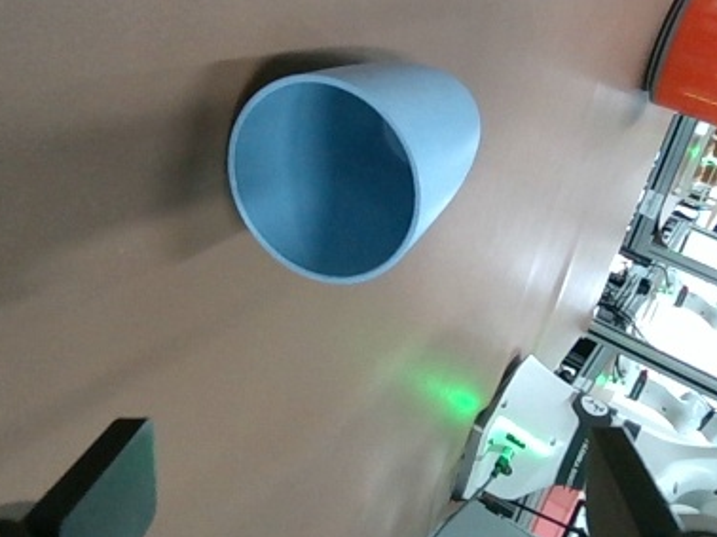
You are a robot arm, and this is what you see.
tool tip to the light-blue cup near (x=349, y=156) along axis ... 17.8 centimeters.
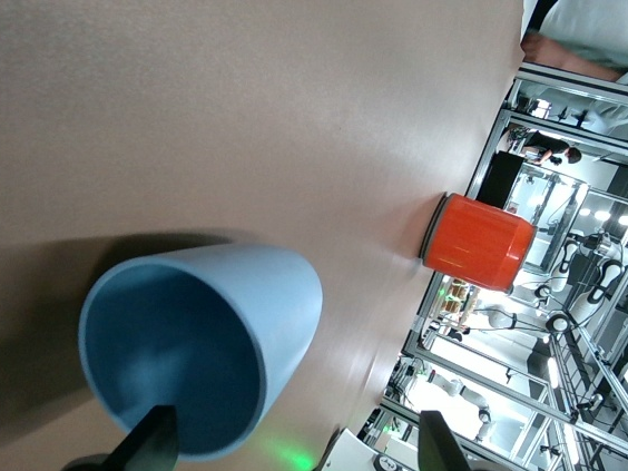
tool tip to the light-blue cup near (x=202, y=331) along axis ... 5.1 centimeters.
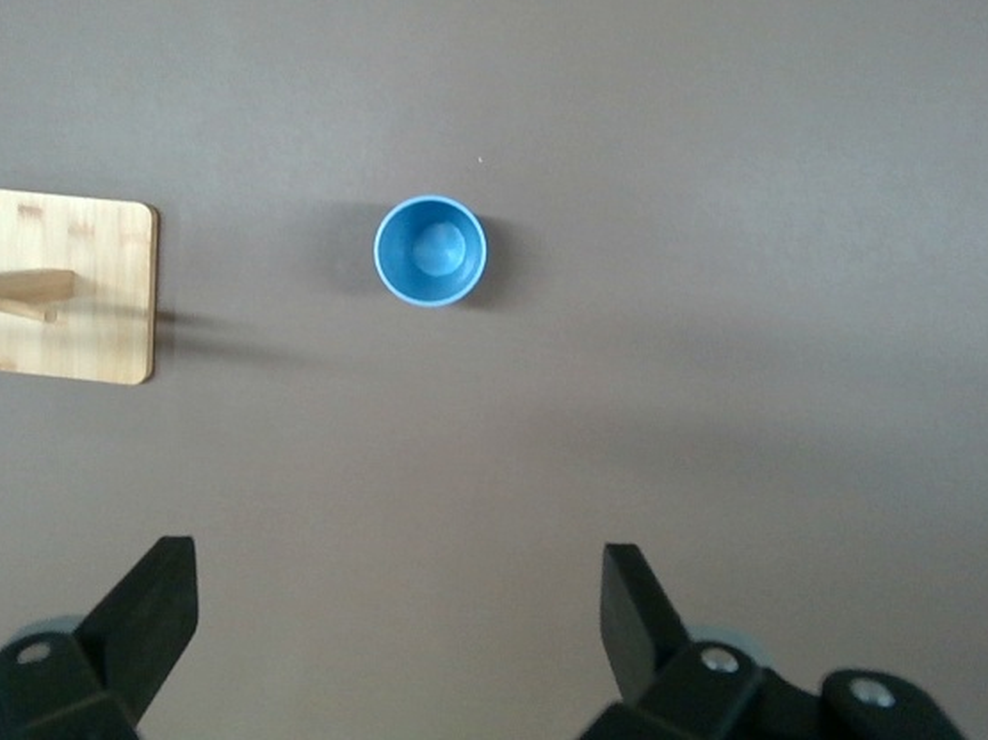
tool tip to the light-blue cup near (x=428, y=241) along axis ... 43.0 centimeters.
